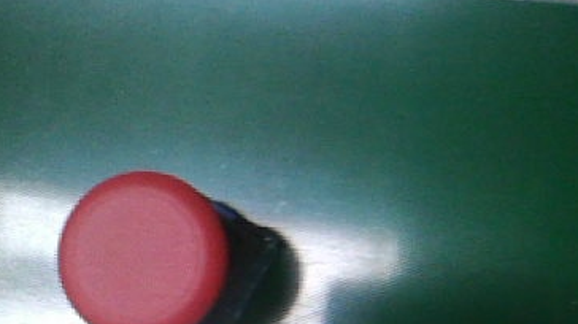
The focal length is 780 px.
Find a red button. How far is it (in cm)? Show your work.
Pixel: (142, 242)
Opposite edges: (59, 256), (227, 256)
Apparent size = 227 − 59 = 168 px
Real size ≈ 3.2 cm
Depth = focal length × real size / apparent size = 780 × 3.2 / 168 = 14.9 cm
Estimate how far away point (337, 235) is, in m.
0.241
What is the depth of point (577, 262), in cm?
23.4
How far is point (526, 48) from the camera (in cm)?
24.2
